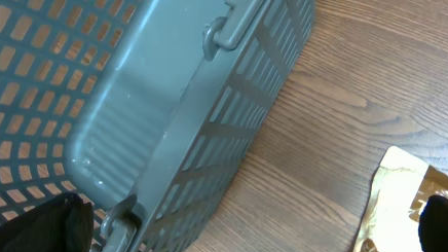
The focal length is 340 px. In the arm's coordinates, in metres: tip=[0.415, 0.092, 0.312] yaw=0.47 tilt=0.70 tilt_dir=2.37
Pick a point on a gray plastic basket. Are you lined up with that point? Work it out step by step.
Gray plastic basket: pixel (114, 26)
Spot straight below the gripper: (315, 176)
Offset right in the picture ~ -0.251 m
Offset up in the picture ~ 0.189 m
Picture right, in the arm's axes = (cos(yaw), sin(yaw)) = (cos(0.47), sin(0.47)) = (0.892, 0.453)
Picture up, in the arm's axes = (-sin(yaw), cos(yaw)) = (-0.453, 0.892)
Move = offset right * picture right + offset up * picture up = -0.251 * (0.892, 0.453) + 0.189 * (-0.453, 0.892) = (-0.310, 0.055) m
Target = tip + move = (0.415, 0.092) + (-0.310, 0.055) = (0.105, 0.147) m
Length of the move = sqrt((-0.310)**2 + 0.055**2) = 0.315 m
Lined up (within 0.02 m)? 0.315 >= 0.02, so no
